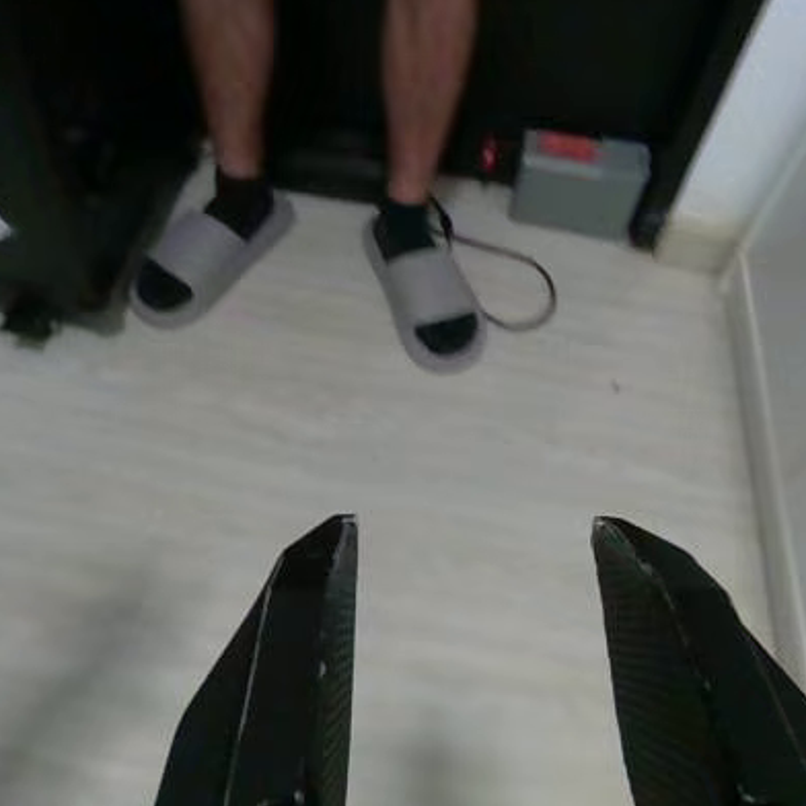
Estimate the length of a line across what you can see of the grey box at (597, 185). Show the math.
True size ~ 16.7 cm
Endpoints: (519, 170), (640, 194)
Size in the image = sqrt((640 - 519)**2 + (194 - 170)**2) = 123 px
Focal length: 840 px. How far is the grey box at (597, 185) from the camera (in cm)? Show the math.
Depth = focal length * true size / size in the image = 840 * 16.7 / 123 = 114.0 cm
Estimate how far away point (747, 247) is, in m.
1.107
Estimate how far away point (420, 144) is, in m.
0.981
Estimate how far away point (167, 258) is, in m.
1.042
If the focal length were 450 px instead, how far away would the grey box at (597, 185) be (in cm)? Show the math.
Depth = focal length * true size / size in the image = 450 * 16.7 / 123 = 61.1 cm
